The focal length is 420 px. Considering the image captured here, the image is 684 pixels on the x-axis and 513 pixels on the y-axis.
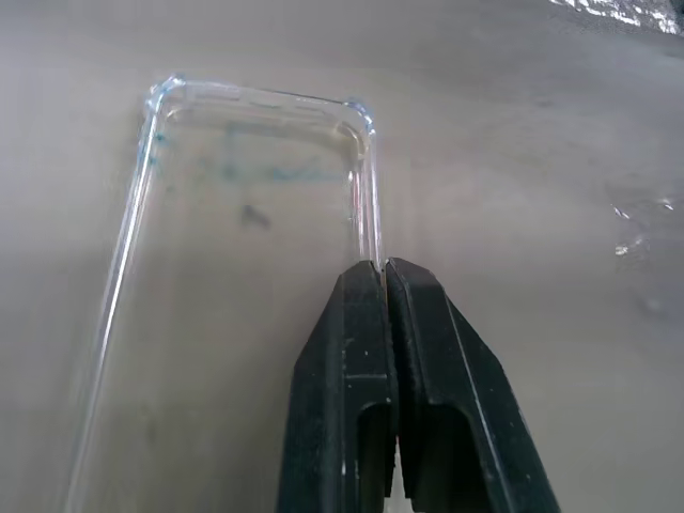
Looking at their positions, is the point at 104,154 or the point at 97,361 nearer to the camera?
the point at 97,361

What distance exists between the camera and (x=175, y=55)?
12.7 centimetres

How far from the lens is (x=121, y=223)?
0.330 ft

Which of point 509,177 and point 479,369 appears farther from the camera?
point 509,177

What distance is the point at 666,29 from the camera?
193 millimetres

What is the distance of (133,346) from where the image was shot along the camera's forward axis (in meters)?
0.09

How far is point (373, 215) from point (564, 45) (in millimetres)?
127

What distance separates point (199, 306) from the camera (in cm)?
9.5

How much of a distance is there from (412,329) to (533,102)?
12.4 centimetres

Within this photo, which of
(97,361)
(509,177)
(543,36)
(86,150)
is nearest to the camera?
(97,361)

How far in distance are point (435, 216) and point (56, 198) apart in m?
0.10

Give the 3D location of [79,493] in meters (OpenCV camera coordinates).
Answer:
(-0.048, 0.043, 0.076)

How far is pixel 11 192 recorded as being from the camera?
0.10 m

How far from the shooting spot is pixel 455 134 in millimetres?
137

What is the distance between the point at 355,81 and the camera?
137 millimetres

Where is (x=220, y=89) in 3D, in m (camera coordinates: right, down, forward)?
(-0.036, -0.050, 0.125)

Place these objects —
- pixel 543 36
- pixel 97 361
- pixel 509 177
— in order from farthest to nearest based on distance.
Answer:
pixel 543 36, pixel 509 177, pixel 97 361

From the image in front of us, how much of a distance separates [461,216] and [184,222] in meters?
0.08

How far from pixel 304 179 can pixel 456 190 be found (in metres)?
0.05

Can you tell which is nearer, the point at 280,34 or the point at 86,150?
the point at 86,150

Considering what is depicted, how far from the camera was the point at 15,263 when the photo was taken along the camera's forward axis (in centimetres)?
9.2

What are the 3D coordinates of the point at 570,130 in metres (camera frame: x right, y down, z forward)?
(0.082, -0.046, 0.149)
